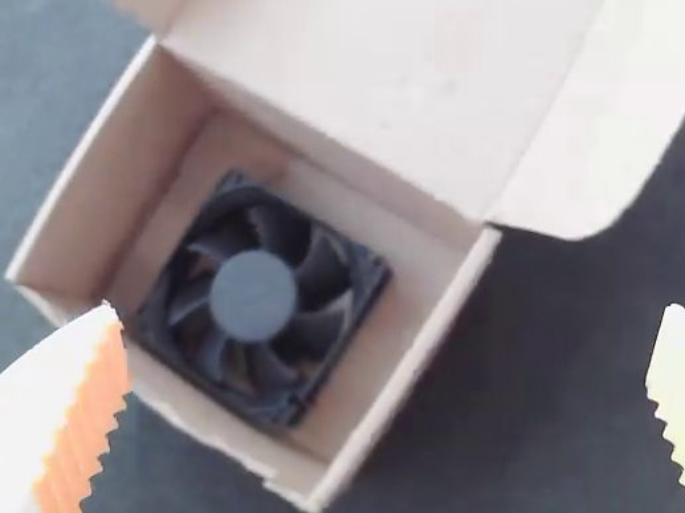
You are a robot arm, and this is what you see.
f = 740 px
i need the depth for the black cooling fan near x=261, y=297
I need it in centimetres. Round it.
33 cm

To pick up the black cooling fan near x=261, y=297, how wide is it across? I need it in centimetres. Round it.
9 cm

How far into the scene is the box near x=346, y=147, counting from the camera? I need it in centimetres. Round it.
28 cm

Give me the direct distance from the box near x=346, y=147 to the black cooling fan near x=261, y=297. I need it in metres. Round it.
0.09 m

